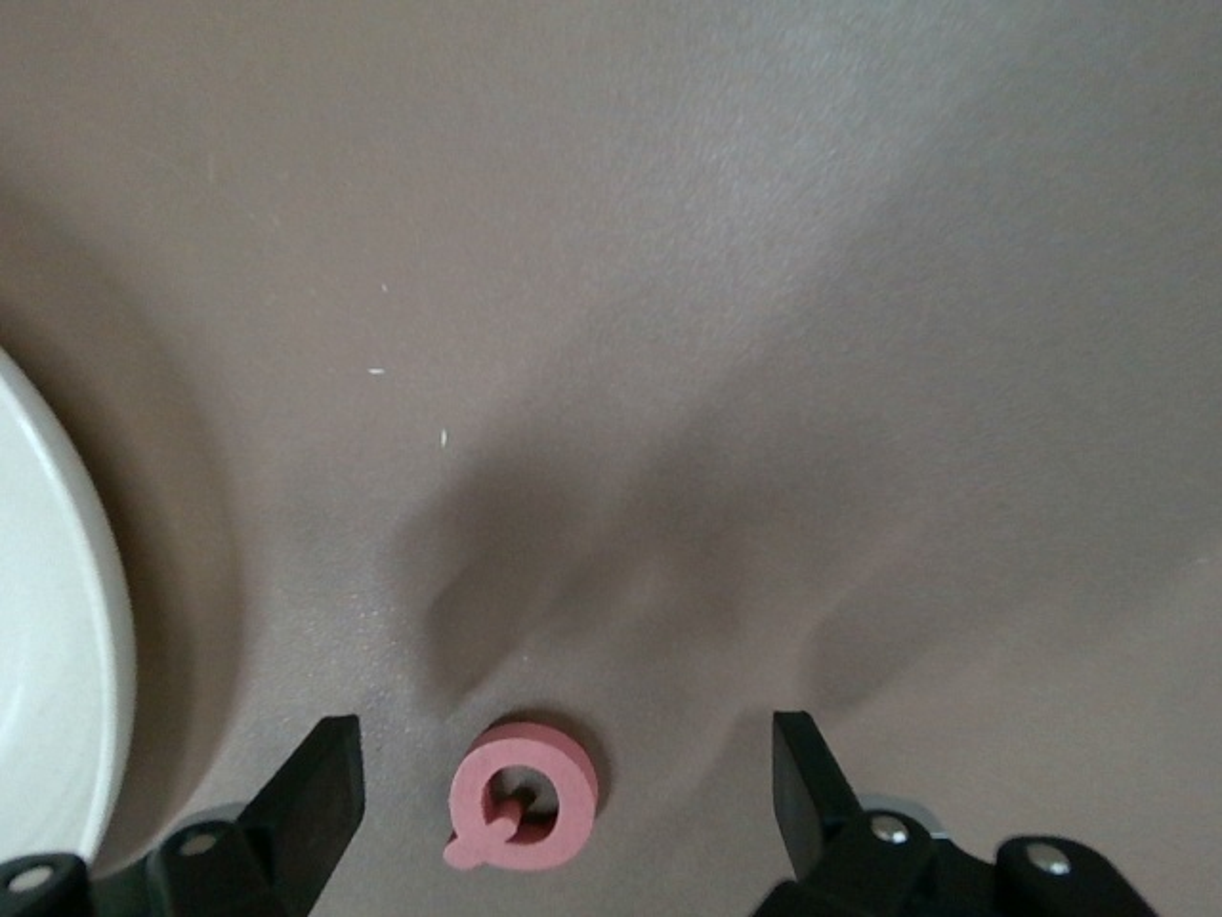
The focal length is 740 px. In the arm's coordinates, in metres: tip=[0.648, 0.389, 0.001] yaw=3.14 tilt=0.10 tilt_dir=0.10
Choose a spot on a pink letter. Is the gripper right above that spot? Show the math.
Pink letter: pixel (520, 791)
Where the gripper would land: (570, 717)
Offset right in the picture ≈ -0.012 m
Offset up in the picture ≈ -0.019 m
Picture right, in the arm's axes = (cos(yaw), sin(yaw)) = (cos(3.14), sin(3.14)) = (-1.000, 0.002)
Picture up, in the arm's axes = (-sin(yaw), cos(yaw)) = (-0.002, -1.000)
Move = offset right * picture right + offset up * picture up = -0.012 * (-1.000, 0.002) + (-0.019) * (-0.002, -1.000) = (0.012, 0.019) m
Goal = tip + move = (0.648, 0.389) + (0.012, 0.019) = (0.660, 0.408) m
Distance to move = sqrt(0.012^2 + 0.019^2) = 0.022 m
Lined up (within 0.02 m)? 0.022 >= 0.02, so no
